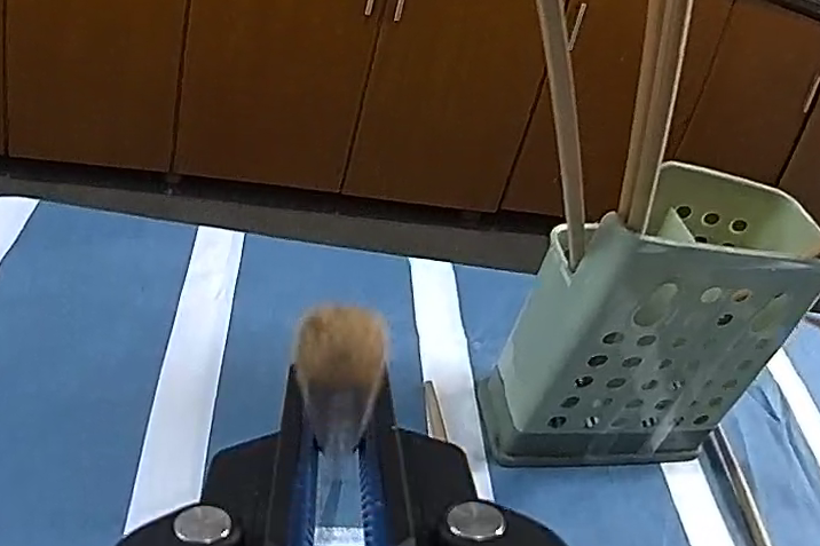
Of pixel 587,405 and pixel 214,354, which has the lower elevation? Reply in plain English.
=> It's pixel 214,354.
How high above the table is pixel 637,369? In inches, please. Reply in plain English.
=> Its height is 2.8 inches.
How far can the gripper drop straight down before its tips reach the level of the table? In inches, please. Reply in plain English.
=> The tips are 6.3 inches up.
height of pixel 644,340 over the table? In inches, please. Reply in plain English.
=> It's 3.5 inches up.
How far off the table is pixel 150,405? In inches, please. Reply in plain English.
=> It's 0.0 inches up.
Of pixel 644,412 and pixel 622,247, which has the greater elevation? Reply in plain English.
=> Pixel 622,247 is higher.
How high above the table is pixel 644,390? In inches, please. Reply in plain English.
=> It's 2.2 inches up.
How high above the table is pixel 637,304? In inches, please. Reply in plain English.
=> Its height is 4.3 inches.
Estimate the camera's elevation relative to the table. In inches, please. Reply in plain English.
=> It's 10.2 inches up.
